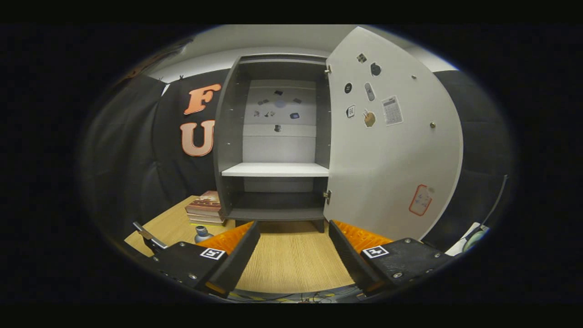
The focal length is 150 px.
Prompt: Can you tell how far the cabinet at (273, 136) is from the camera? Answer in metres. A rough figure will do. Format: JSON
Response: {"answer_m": 0.73}

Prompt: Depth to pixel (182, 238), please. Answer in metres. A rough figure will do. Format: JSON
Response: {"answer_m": 0.41}

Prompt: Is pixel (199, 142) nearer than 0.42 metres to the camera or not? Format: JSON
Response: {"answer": false}

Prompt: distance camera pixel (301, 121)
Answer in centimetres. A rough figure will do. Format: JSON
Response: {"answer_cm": 74}

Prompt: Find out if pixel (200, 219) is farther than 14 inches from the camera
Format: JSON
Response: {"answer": true}

